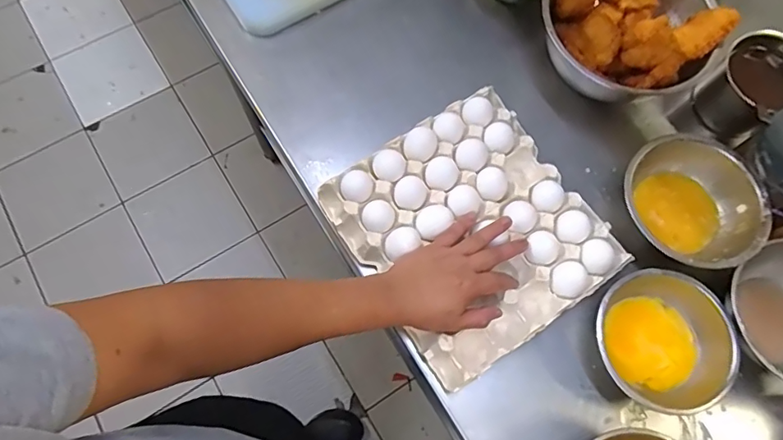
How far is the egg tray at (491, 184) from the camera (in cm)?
63.2
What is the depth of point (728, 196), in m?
0.604
